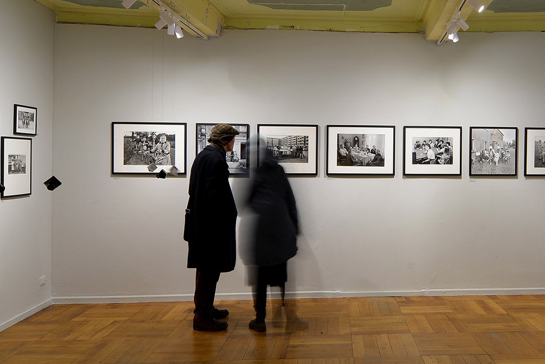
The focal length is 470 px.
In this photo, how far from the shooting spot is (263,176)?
4602 millimetres

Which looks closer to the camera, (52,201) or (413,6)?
(413,6)

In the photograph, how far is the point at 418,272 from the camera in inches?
224

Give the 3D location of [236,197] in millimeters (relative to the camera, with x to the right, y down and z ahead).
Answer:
(-336, 154, 5145)

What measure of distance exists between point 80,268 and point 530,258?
18.0 feet

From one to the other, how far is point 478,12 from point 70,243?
559cm

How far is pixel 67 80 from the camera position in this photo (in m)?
6.12

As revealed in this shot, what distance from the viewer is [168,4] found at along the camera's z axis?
472 centimetres

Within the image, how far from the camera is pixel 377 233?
5754 millimetres

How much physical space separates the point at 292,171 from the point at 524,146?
2.96 meters

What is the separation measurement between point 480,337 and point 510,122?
108 inches

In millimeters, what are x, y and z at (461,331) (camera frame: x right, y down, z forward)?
(1852, 1460, 4382)

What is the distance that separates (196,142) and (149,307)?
1.98 metres

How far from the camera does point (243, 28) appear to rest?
19.5 ft

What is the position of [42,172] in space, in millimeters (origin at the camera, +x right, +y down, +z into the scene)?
(-2527, -138, 5996)

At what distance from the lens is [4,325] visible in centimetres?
540

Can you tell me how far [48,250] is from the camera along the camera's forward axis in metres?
6.18

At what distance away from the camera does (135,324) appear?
17.3 ft

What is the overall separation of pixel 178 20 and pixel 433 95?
10.1 ft
